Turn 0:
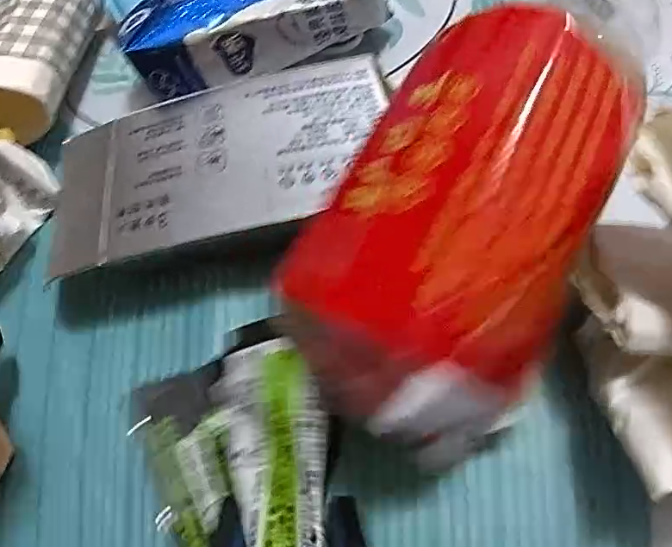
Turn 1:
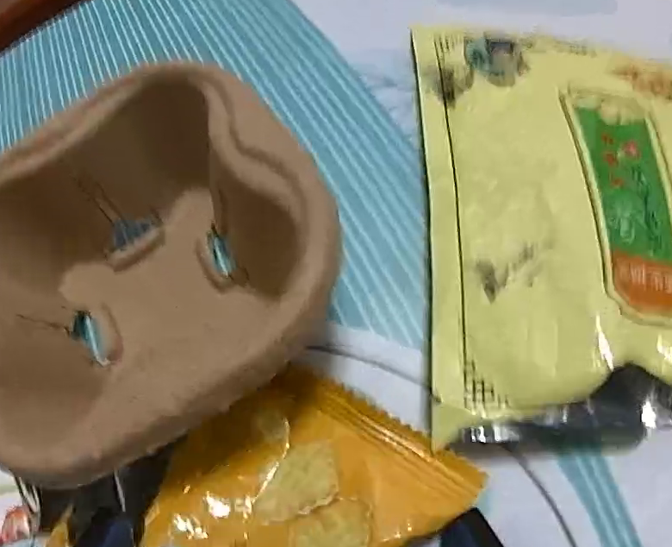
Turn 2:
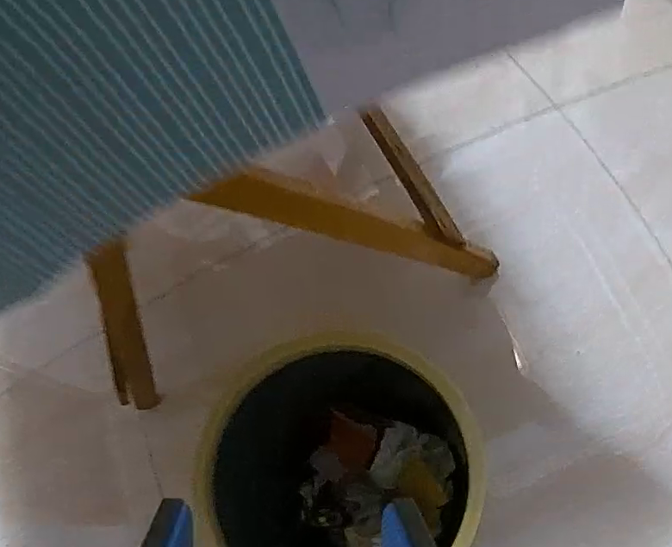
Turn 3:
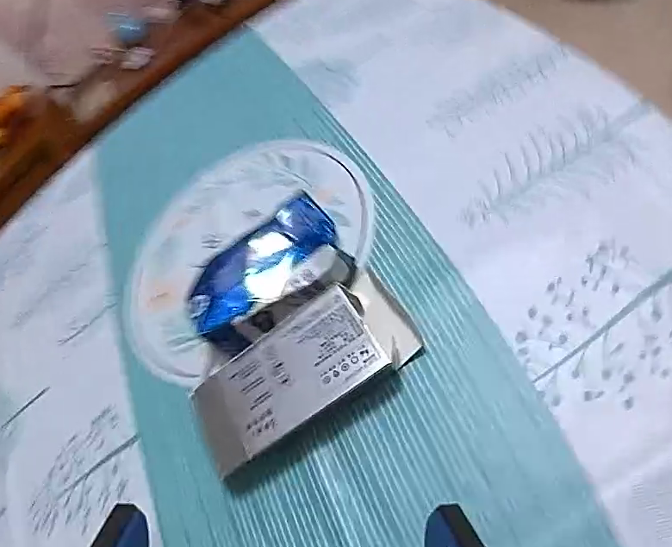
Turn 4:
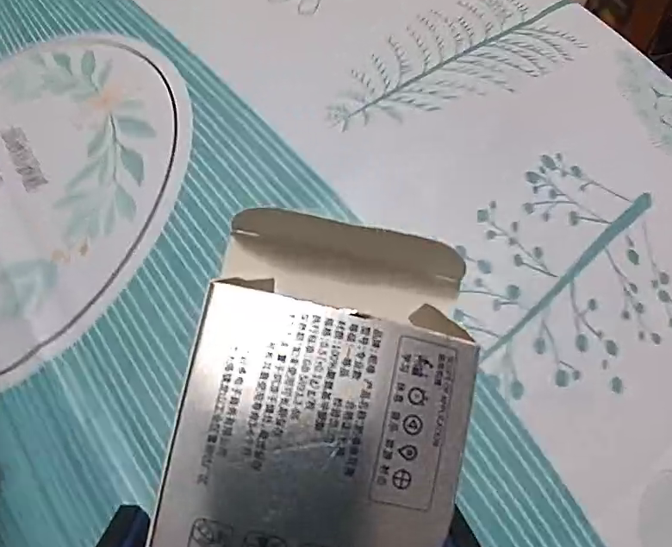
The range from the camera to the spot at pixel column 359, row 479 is 9.7 cm.
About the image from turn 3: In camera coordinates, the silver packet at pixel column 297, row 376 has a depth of 27.1 cm.
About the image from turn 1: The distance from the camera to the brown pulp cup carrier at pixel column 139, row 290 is 15.4 cm.
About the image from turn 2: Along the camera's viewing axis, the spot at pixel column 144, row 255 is 82.5 cm out.
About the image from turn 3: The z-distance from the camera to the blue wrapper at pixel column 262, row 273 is 29.9 cm.
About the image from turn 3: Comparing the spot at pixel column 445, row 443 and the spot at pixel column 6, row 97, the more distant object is the spot at pixel column 6, row 97.
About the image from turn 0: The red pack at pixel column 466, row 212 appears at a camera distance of 8.7 cm.
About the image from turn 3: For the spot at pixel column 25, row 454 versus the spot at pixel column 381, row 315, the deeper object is the spot at pixel column 25, row 454.
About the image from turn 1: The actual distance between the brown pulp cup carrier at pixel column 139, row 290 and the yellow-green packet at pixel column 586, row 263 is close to 12.7 cm.
